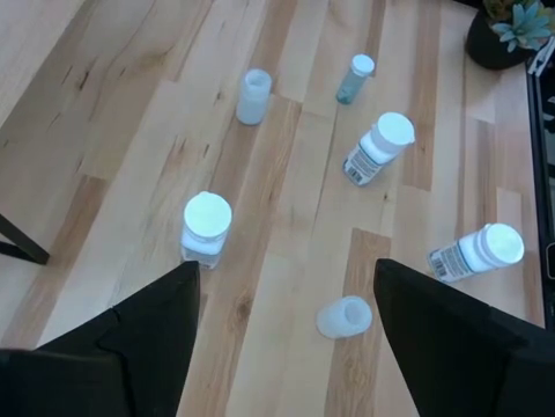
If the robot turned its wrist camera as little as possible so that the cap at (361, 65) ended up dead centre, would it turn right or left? right
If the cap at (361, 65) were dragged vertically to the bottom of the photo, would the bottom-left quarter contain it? no
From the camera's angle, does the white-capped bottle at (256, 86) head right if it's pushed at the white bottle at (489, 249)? yes
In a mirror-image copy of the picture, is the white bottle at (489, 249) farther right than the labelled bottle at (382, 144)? no
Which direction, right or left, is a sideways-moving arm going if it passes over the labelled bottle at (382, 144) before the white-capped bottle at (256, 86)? left
